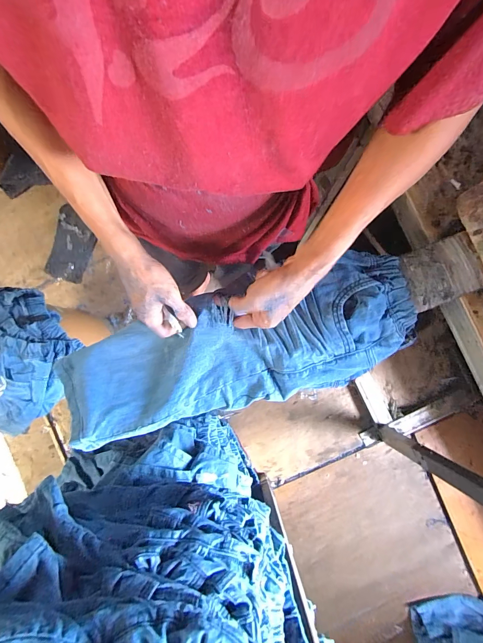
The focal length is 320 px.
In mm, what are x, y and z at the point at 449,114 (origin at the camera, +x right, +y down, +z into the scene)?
(193, -192, 295)

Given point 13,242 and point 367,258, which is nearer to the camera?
point 367,258

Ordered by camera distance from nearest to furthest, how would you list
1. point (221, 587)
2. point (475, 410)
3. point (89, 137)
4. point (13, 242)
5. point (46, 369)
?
point (89, 137)
point (221, 587)
point (46, 369)
point (475, 410)
point (13, 242)

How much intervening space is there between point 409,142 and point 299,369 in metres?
0.30

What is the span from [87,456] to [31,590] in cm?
56.9

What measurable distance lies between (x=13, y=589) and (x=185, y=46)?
59.4 cm

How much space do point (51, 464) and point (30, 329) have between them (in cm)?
81.2

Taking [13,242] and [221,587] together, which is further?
[13,242]

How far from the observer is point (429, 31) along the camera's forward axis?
215 millimetres

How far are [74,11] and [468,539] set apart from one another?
6.023 feet

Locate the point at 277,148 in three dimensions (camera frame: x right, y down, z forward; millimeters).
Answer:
(32, -153, 281)

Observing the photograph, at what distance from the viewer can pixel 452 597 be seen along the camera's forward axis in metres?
1.31

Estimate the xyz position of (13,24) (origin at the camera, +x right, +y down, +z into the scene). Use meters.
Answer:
(-0.142, -0.186, 0.199)

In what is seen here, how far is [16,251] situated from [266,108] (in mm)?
1620

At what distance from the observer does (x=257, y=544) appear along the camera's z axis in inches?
20.94

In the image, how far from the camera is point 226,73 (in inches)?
8.47

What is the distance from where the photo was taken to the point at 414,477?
4.315 ft

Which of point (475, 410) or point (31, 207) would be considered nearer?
point (475, 410)

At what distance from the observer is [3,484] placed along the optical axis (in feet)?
4.42

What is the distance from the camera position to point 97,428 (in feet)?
1.58

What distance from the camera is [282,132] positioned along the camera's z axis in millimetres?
262

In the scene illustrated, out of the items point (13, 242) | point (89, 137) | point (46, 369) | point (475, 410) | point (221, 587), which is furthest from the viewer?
point (13, 242)

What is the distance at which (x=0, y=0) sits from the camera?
0.19 m
